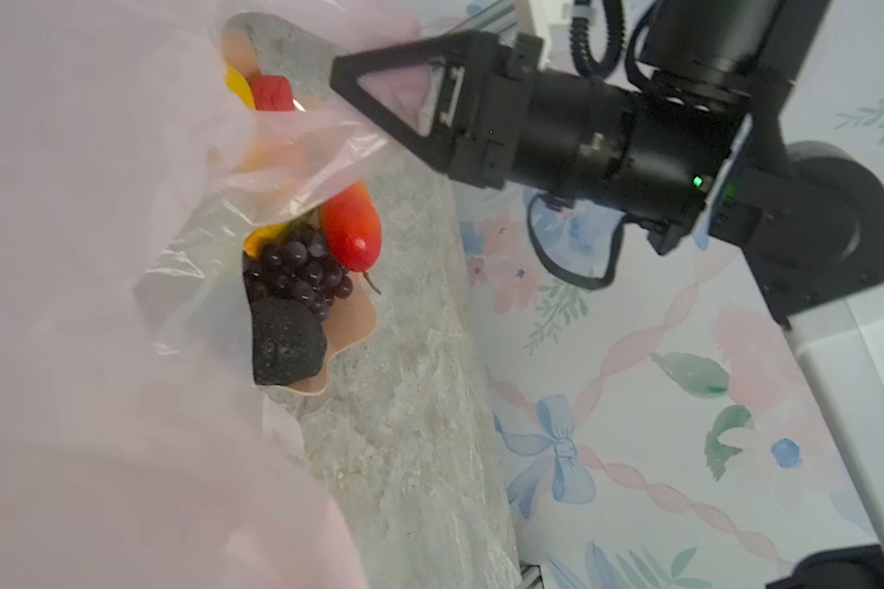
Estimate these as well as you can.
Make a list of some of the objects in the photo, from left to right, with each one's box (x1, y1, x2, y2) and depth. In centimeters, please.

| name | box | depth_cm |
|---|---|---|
| dark grape bunch | [244, 223, 354, 323] | 44.1 |
| black lump | [250, 297, 327, 385] | 37.5 |
| beige bowl | [288, 280, 378, 396] | 50.1 |
| red tomato | [321, 183, 382, 272] | 44.8 |

